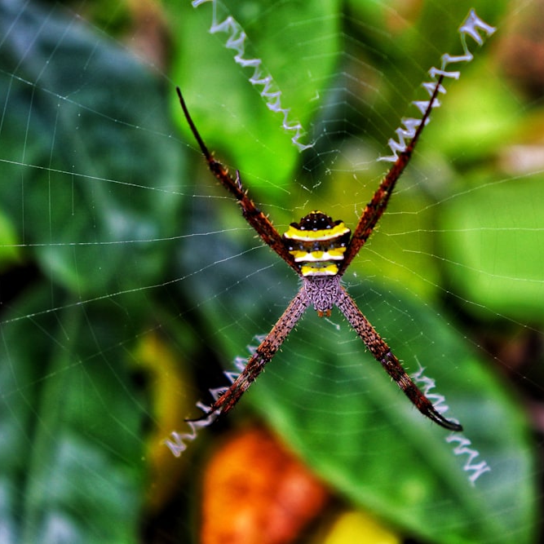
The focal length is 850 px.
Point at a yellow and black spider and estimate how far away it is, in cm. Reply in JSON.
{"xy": [319, 274], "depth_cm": 12.9}
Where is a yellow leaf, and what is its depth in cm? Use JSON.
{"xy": [163, 412], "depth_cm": 13.2}
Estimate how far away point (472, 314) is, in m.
0.130
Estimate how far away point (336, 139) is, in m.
0.131
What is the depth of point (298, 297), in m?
0.143
